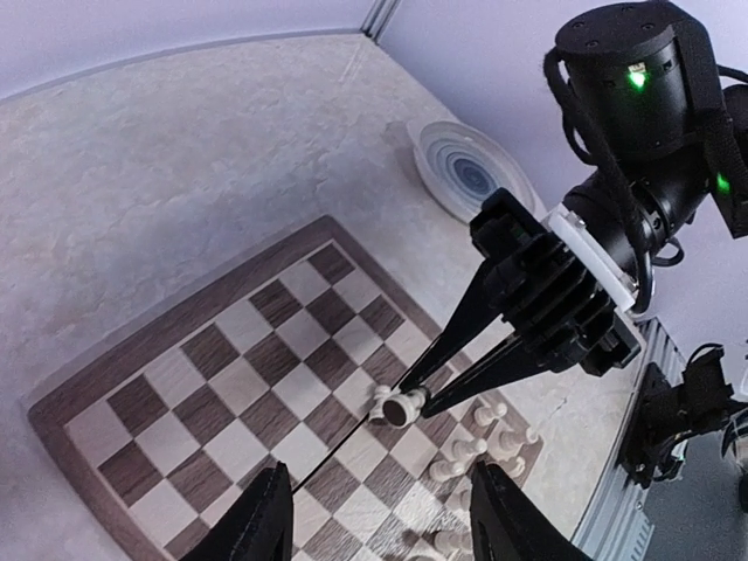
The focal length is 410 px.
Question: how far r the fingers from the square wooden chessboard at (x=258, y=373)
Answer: 0.186 m in a straight line.

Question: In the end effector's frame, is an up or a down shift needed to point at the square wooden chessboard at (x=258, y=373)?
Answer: The gripper should go down.

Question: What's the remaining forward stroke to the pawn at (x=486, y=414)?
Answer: Around 0.175 m forward.

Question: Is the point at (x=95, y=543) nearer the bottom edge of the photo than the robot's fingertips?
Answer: Yes.

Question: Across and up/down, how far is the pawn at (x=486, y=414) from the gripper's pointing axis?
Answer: It's 0.091 m to the right and 0.150 m down.

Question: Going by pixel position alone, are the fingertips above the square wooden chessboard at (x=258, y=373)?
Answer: No.

